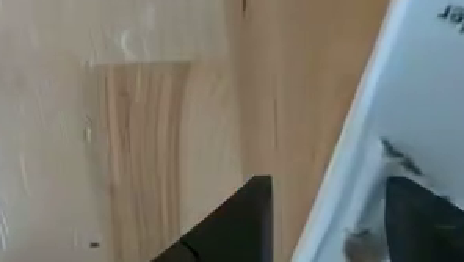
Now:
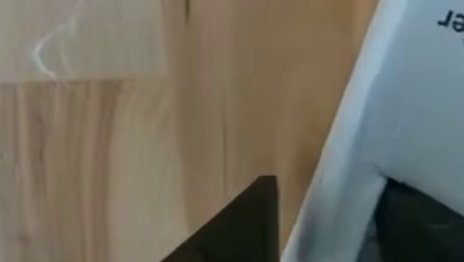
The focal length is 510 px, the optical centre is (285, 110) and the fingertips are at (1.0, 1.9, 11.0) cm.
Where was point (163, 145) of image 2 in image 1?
[224, 113]
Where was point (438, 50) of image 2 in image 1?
[438, 40]
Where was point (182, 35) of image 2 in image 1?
[240, 24]
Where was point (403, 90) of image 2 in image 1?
[409, 75]
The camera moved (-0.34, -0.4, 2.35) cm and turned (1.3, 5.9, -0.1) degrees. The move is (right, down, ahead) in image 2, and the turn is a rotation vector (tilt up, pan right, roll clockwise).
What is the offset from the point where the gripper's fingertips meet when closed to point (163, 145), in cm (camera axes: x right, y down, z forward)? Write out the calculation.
Match in image 1: (224, 113)
Lens distortion: small
With the camera's turn undone = (224, 113) rotated by (-1.3, -5.9, 0.1) degrees = (170, 125)
Parallax in y = 125 - 145 = -20 px
Pixels from centre = 125 - 110 = 15 px
Depth = (focal length · move down - pixels from centre · move ahead) / parallax = (510 · (-0.4) - 15 · 2.35) / (-20) = (-204 - 35.25) / (-20) = -239.25 / (-20) = 12.0 cm
Right of the camera = (x - centre x) · depth / focal length = (163 - 285) · 12.0 / 510 = -2.9 cm
Down from the camera = (y - centre y) · depth / focal length = (145 - 110) · 12.0 / 510 = 0.8 cm
Offset = (right, down, depth) - fingertips = (-2.9, 0.8, 12.0) - (1.0, 1.9, 11.0) = (-3.9, -1.1, 1.0) cm
If I closed now, would that point be between the fingertips? maybe
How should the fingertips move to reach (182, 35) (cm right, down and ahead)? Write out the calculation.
Match in image 1: (240, 24)
Lens distortion: small
With the camera's turn undone = (240, 24) rotated by (-1.3, -5.9, 0.1) degrees = (187, 35)
Parallax in x = 187 - 182 = 5 px, too small to triangulate
Estimated depth ≈ 11.5 cm
Right of the camera = (x - centre x) · depth / focal length = (182 - 285) · 11.5 / 510 = -2.3 cm
Down from the camera = (y - centre y) · depth / focal length = (35 - 110) · 11.5 / 510 = -1.7 cm
Offset = (right, down, depth) - fingertips = (-2.3, -1.7, 11.5) - (1.0, 1.9, 11.0) = (-3.3, -3.6, 0.5) cm
If I closed now, would that point be between the fingertips? no
